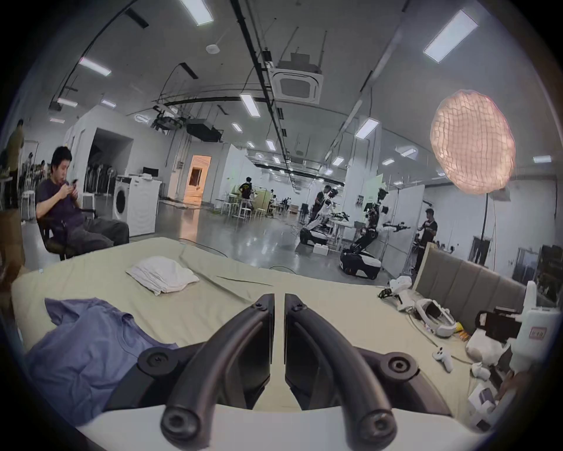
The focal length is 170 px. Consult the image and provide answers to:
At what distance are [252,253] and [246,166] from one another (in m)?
5.302

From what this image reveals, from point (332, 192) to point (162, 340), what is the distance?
422.6cm

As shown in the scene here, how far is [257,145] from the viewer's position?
7.023 meters

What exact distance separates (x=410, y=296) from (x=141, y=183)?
3.119 meters

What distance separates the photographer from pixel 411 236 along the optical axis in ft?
7.388

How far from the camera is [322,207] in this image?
3.940m

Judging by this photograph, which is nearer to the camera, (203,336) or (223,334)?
(223,334)

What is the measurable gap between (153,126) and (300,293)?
7.762 metres

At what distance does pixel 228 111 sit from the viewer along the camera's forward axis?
18.782ft

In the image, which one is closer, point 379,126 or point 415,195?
point 415,195

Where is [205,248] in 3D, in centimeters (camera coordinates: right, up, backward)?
(-113.9, -32.6, -228.4)

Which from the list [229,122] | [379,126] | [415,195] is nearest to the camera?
[415,195]

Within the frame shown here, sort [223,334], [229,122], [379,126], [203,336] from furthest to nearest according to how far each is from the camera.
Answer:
[229,122]
[379,126]
[203,336]
[223,334]

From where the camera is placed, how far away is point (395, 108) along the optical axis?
349.5cm

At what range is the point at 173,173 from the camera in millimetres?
5867

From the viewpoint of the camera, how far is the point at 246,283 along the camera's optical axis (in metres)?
0.734

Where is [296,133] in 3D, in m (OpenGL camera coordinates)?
(0.678, 4.186, -6.756)

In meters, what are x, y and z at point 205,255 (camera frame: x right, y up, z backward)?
(-0.465, -0.178, -0.931)

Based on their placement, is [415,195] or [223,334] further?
[415,195]

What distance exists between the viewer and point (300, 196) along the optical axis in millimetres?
6990

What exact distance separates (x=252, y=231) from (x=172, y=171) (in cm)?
489.5

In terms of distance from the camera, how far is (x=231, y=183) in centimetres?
676.9

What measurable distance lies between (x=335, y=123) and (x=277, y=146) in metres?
2.819
